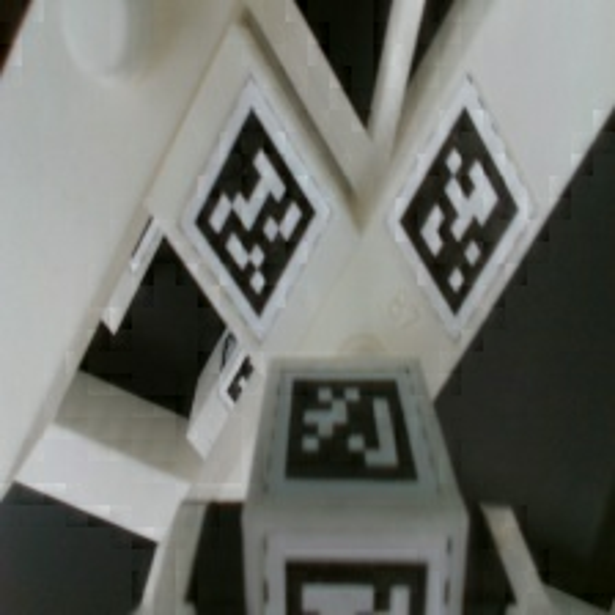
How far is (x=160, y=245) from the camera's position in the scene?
7.72 inches

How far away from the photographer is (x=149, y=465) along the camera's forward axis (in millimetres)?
178

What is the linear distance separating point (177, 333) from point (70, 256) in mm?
107

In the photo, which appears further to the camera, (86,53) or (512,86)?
(512,86)

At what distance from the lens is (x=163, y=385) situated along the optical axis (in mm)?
208

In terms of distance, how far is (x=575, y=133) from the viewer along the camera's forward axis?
0.10m

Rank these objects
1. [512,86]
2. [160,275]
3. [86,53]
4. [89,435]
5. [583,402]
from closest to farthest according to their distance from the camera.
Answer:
[86,53] < [512,86] < [89,435] < [160,275] < [583,402]

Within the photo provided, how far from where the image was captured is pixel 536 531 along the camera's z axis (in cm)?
23.3

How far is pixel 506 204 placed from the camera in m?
0.10

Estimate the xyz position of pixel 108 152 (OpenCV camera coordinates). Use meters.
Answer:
(-0.044, -0.018, 0.094)

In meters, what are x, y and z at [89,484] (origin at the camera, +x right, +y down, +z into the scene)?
(-0.089, 0.041, 0.175)

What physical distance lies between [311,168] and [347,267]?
0.02 m

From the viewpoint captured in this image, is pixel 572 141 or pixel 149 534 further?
pixel 149 534

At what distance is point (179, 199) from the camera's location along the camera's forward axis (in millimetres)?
98

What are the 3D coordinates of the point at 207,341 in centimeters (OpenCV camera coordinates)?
(-5.0, 1.1, 20.7)

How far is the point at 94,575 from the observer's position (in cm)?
22.7

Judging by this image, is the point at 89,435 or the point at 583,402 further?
the point at 583,402

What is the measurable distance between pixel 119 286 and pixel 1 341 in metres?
0.08

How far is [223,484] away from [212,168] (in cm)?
6.0

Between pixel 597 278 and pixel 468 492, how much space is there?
0.09 metres

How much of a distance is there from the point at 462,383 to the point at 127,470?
0.512 feet

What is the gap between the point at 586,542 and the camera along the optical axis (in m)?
0.24

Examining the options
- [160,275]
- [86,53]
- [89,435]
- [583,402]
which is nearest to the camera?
[86,53]
